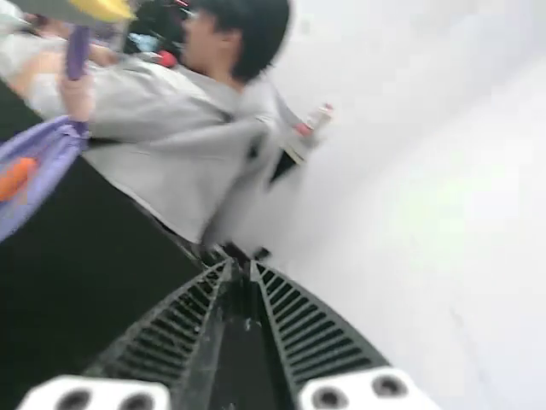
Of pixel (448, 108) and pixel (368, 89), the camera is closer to pixel (448, 108).
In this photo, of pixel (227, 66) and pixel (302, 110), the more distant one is pixel (302, 110).
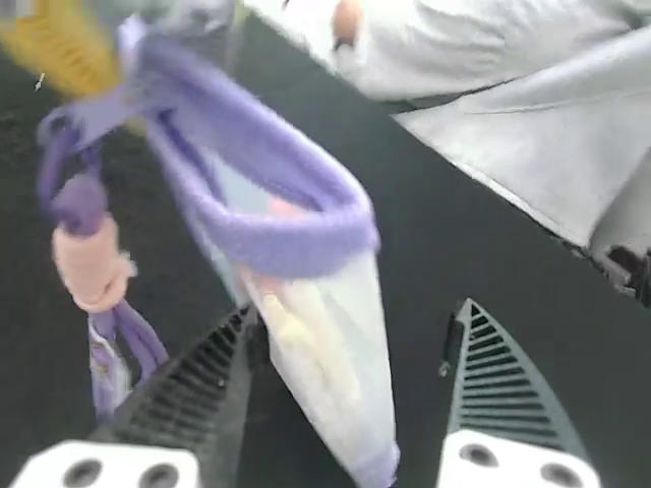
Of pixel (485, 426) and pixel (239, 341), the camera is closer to pixel (485, 426).
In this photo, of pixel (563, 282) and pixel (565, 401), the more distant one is pixel (563, 282).
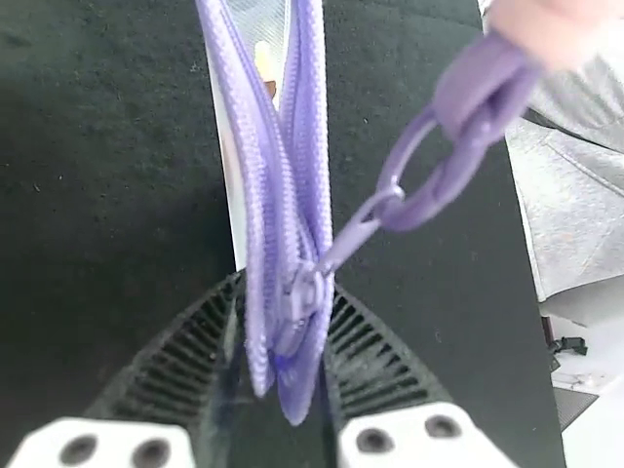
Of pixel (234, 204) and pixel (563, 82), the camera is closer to pixel (234, 204).
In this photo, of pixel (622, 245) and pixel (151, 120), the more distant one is pixel (622, 245).
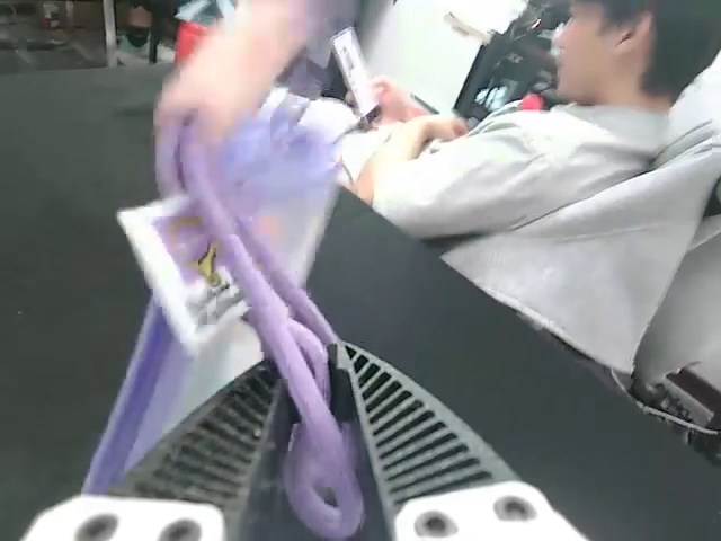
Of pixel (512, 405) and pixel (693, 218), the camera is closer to pixel (512, 405).
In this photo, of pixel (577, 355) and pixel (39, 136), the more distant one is pixel (577, 355).
